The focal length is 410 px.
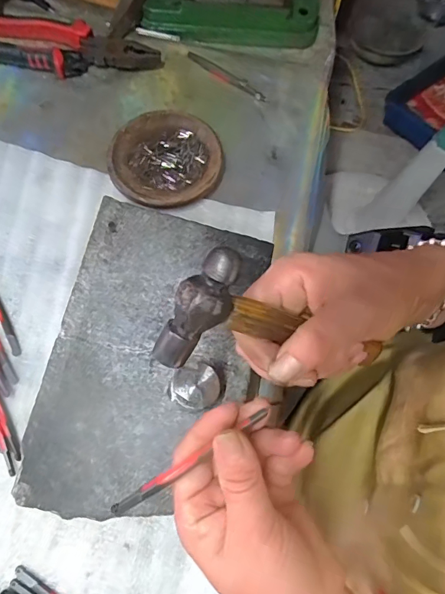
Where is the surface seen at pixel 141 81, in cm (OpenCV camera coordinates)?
(-9.5, -23.9, 48.2)

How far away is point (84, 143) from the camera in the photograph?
0.444 metres

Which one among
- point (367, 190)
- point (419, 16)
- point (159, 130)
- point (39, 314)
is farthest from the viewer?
point (419, 16)

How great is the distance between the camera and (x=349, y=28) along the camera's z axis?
1294mm

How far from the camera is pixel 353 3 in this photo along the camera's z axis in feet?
4.066

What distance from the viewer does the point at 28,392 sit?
333mm

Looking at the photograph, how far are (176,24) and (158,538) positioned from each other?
1.825ft

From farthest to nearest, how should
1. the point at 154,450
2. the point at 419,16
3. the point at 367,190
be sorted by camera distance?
the point at 419,16 → the point at 367,190 → the point at 154,450

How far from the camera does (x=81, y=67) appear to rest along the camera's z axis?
1.544 feet

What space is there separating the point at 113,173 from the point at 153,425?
10.11 inches

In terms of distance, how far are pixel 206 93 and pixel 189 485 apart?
16.86 inches

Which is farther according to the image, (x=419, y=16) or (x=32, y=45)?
(x=419, y=16)

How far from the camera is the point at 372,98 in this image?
4.220ft

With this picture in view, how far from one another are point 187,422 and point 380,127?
3.873 feet

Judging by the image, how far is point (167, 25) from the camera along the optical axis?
520 mm

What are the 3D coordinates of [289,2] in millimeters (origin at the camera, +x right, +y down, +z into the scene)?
(71, -329, 513)

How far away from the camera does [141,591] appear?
11.48 inches

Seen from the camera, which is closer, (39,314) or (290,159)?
(39,314)

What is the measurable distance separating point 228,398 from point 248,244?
0.432 ft

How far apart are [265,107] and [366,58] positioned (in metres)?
0.996

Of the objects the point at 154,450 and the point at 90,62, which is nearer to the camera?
the point at 154,450

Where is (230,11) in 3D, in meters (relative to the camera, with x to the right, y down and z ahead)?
(0.005, -0.326, 0.515)

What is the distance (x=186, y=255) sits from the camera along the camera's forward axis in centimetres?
34.5
